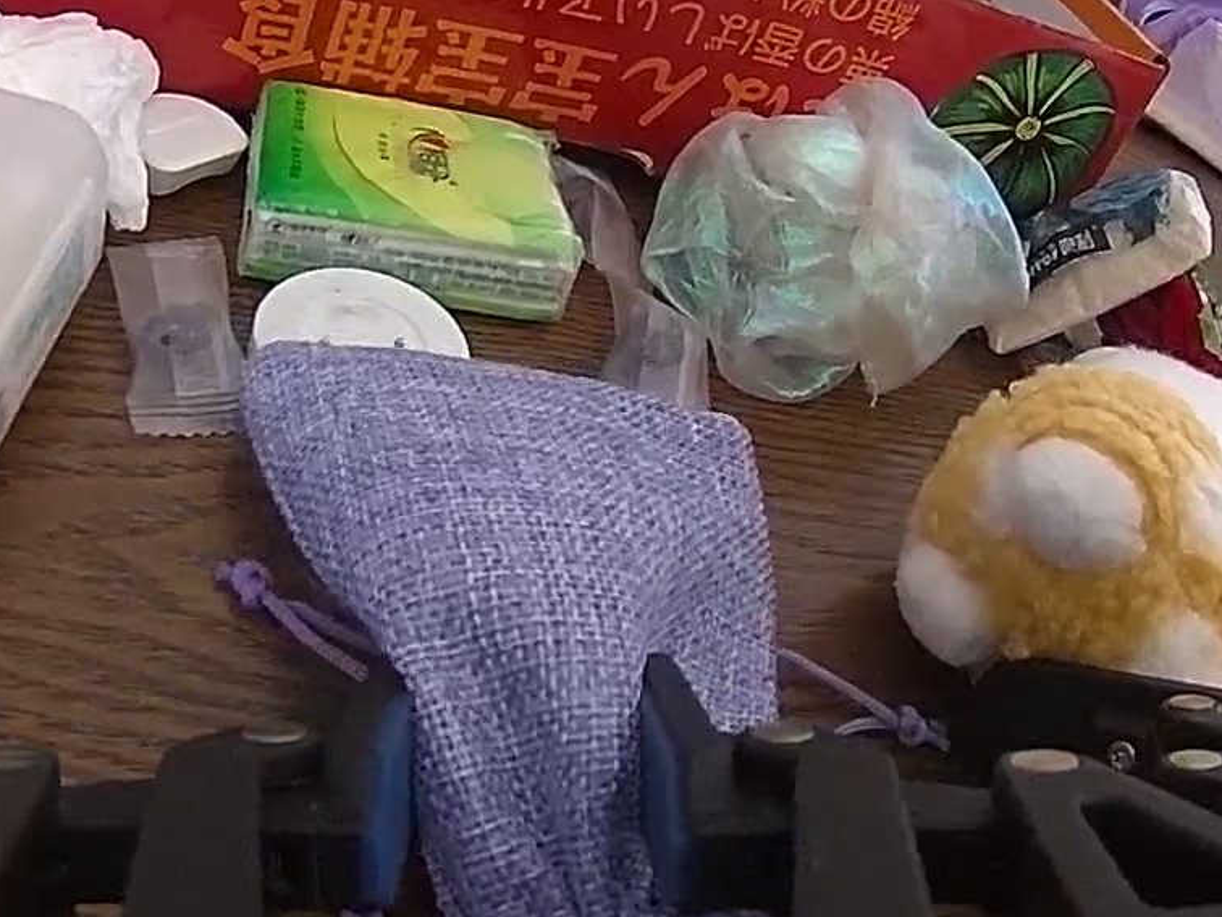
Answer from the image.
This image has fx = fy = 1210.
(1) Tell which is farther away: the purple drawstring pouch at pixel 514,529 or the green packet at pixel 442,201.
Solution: The green packet
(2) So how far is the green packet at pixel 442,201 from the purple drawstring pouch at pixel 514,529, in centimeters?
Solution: 9.9 cm
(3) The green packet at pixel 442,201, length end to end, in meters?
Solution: 0.066 m
